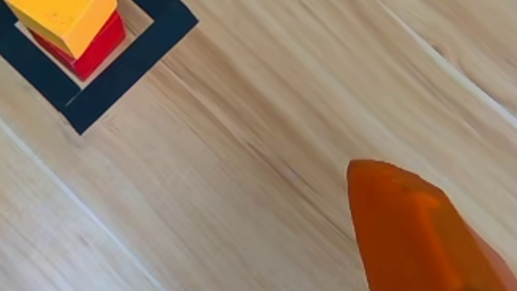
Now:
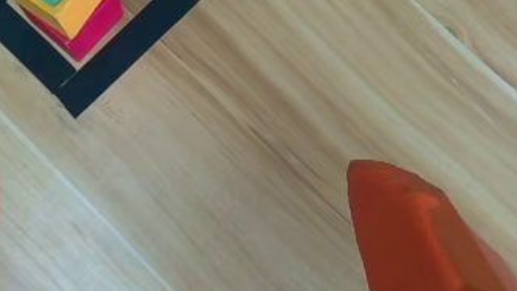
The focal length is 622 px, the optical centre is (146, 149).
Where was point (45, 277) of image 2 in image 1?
[51, 287]
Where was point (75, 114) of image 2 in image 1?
[80, 131]
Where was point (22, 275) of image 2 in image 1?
[30, 286]
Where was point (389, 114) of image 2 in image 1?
[380, 129]
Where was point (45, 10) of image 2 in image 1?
[51, 31]
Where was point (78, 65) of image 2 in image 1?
[83, 84]
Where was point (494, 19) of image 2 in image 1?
[478, 38]
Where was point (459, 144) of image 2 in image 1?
[447, 157]
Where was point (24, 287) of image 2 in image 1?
out of view
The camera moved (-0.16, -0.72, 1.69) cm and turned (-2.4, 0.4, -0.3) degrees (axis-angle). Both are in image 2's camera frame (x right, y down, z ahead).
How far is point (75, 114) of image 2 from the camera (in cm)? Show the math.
Same point in image 1: (80, 131)
Lens distortion: small
Without the rotation = (80, 131) rotated by (2.4, -0.4, 0.3) degrees = (76, 104)
Disparity in y = 104 − 114 = -10 px
Pixels from centre = 104 − 149 = -45 px
Depth = (focal length × move down − pixels from centre × move ahead) / disparity = (622 × (-0.72) − (-45) × 1.69) / (-10) = (-447.84 − (-76.05)) / (-10) = -371.79 / (-10) = 37.2 cm
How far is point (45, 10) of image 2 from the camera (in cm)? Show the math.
Same point in image 1: (51, 31)
Lens distortion: small
Without the rotation = (51, 31) rotated by (2.4, -0.4, 0.3) degrees = (46, 3)
Disparity in y = 3 − 10 = -7 px, too small to triangulate
Depth ≈ 28.2 cm
